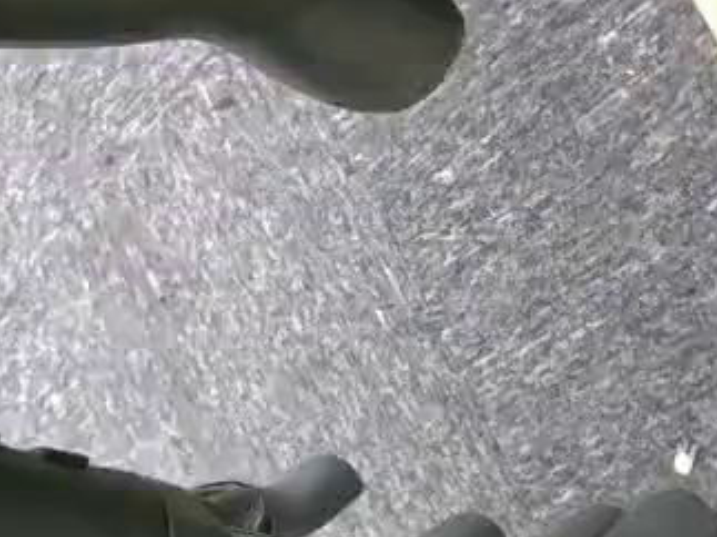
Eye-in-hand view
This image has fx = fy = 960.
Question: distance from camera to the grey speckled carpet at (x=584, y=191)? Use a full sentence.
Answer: From the viewpoint of this photo, the grey speckled carpet at (x=584, y=191) is 69.3 cm away.

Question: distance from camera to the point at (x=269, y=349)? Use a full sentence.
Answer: From the viewpoint of this photo, the point at (x=269, y=349) is 93.3 cm away.

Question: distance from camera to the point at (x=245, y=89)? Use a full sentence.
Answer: From the viewpoint of this photo, the point at (x=245, y=89) is 90.5 cm away.

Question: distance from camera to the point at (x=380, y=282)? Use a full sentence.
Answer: From the viewpoint of this photo, the point at (x=380, y=282) is 83.3 cm away.

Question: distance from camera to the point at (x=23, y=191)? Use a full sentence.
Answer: From the viewpoint of this photo, the point at (x=23, y=191) is 116.0 cm away.

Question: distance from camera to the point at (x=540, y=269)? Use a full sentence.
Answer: From the viewpoint of this photo, the point at (x=540, y=269) is 72.7 cm away.

